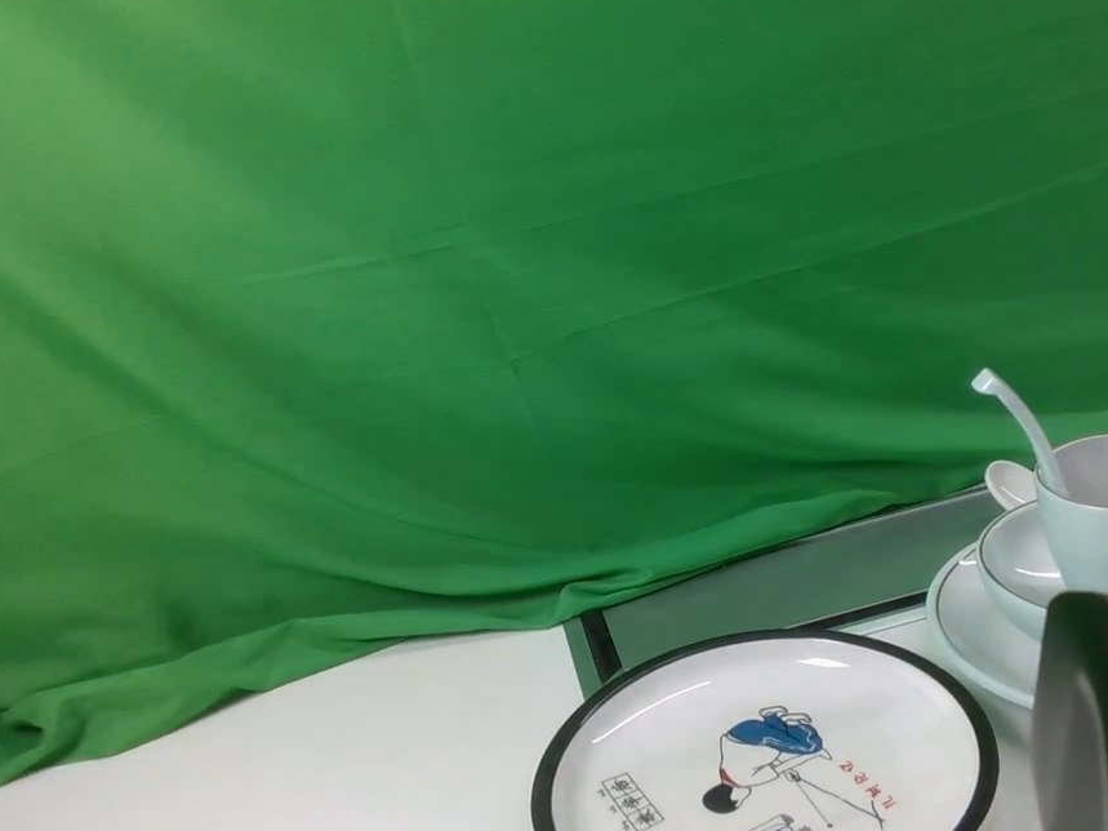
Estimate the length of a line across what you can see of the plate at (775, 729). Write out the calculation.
Actual size ≈ 18.6 cm
Edge pixels: (559, 730), (991, 730)
Apparent size = 991 − 559 = 432 px
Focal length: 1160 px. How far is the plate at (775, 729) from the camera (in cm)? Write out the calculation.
Depth = focal length × actual size / apparent size = 1160 × 18.6 / 432 = 49.9 cm
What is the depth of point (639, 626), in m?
0.63
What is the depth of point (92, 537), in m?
0.62
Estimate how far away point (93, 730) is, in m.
0.60
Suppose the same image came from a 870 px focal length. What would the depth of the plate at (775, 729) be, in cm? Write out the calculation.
Depth = focal length × actual size / apparent size = 870 × 18.6 / 432 = 37.5 cm
